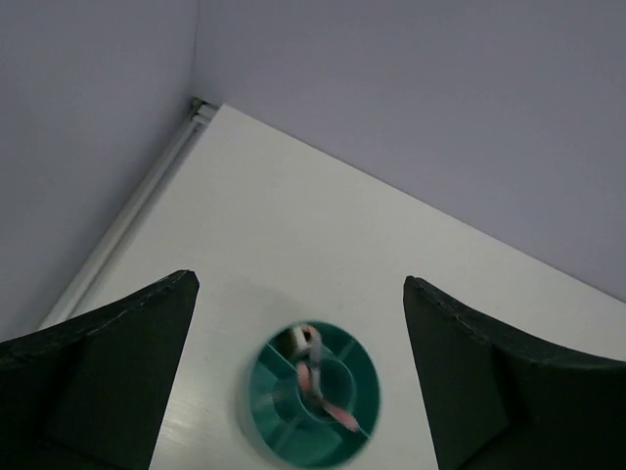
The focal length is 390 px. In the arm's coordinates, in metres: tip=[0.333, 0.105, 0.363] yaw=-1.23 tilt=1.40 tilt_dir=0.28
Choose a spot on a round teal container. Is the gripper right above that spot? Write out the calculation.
Round teal container: at (353, 386)
Spot straight below the gripper: (204, 391)
Offset right in the picture ≈ 0.137 m
Offset up in the picture ≈ -0.001 m
Picture right, in the arm's axes = (cos(yaw), sin(yaw)) = (cos(-1.23), sin(-1.23)) = (0.334, -0.942)
Picture up, in the arm's axes = (-sin(yaw), cos(yaw)) = (0.942, 0.334)
Move = offset right · picture right + offset up · picture up = 0.137 · (0.334, -0.942) + (-0.001) · (0.942, 0.334) = (0.045, -0.129) m
Goal = tip + move = (0.333, 0.105) + (0.045, -0.129) = (0.378, -0.024) m
Length of the move = √(0.045² + (-0.129)²) = 0.137 m
Lined up (within 0.02 m)? 0.137 ≥ 0.02, so no
